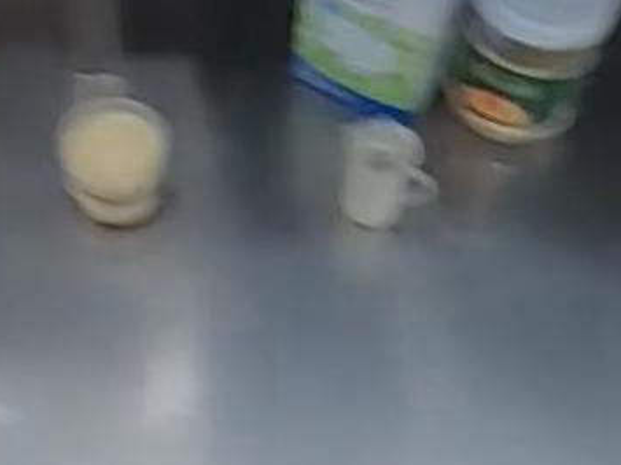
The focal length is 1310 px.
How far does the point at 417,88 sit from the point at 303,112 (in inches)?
3.44

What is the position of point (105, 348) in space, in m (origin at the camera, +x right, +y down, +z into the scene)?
(-0.137, 0.078, 0.878)

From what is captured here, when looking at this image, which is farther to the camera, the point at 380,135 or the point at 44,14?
the point at 44,14

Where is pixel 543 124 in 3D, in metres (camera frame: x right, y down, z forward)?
(0.157, -0.073, 0.882)

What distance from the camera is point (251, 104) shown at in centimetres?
92.1

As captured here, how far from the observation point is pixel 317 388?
0.861 meters

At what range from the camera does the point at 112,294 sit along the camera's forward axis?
35.18 inches

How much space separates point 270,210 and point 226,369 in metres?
0.115

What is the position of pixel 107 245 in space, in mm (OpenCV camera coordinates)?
(-139, 9, 897)

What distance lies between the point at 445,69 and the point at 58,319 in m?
0.311

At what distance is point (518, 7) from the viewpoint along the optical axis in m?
0.803

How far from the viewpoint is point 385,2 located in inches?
32.30

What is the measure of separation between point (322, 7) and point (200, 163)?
141mm

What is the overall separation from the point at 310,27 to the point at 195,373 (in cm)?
24.4

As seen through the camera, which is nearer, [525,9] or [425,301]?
[525,9]

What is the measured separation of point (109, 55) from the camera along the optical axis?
2.994ft

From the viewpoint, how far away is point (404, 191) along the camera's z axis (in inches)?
32.60

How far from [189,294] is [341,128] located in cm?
16.6

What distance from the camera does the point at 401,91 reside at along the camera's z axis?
2.879 feet

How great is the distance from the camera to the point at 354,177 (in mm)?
820

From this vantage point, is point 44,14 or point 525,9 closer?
point 525,9
